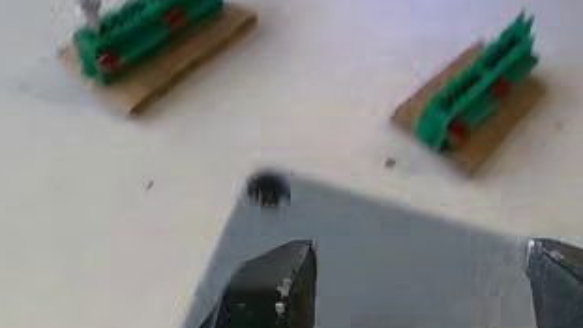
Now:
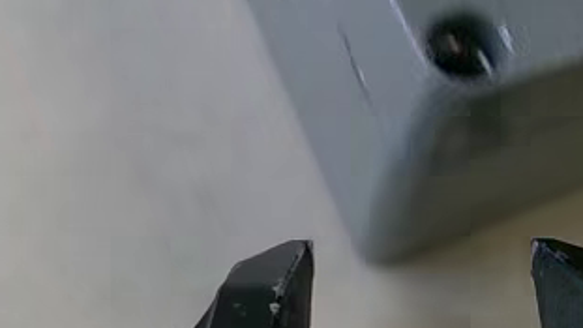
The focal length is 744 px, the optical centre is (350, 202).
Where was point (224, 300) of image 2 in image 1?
on the gripper
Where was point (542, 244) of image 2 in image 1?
on the gripper
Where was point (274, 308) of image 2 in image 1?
on the gripper
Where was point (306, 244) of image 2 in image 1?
on the gripper
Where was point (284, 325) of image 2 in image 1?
on the gripper
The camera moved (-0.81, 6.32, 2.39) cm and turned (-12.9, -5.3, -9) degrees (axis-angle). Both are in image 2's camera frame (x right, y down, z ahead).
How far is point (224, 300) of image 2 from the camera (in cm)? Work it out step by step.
Same point in image 1: it moves with the camera, so can't triangulate
Depth ≈ 7.4 cm
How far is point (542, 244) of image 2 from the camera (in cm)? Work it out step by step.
Same point in image 1: it moves with the camera, so can't triangulate
Depth ≈ 9.5 cm
